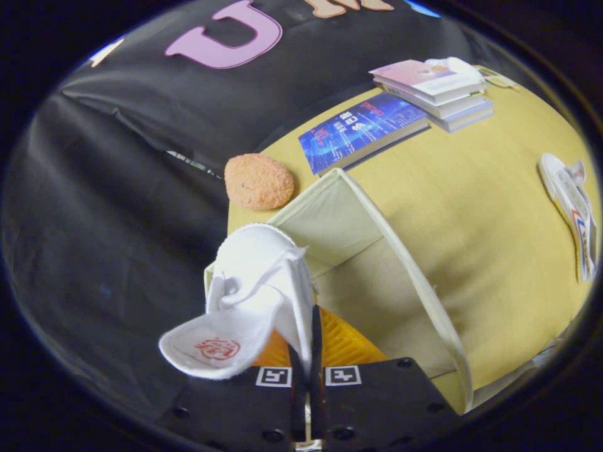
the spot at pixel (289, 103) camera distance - 58.6 centimeters
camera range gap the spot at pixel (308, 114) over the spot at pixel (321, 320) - 51.3 centimeters
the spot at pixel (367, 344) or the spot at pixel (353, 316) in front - The spot at pixel (367, 344)
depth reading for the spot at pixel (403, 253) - 10.2 centimeters
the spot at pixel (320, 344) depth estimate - 9.2 centimeters
